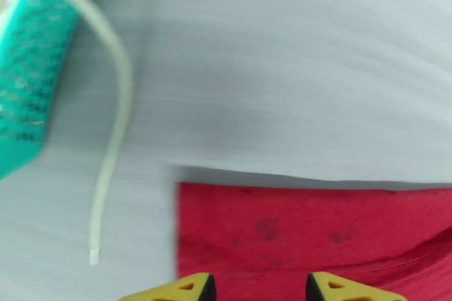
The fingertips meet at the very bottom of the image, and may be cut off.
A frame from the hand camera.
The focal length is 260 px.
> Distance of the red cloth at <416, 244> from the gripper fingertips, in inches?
8.3
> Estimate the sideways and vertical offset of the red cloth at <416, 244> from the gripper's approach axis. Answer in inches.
6.6 right, 3.3 down
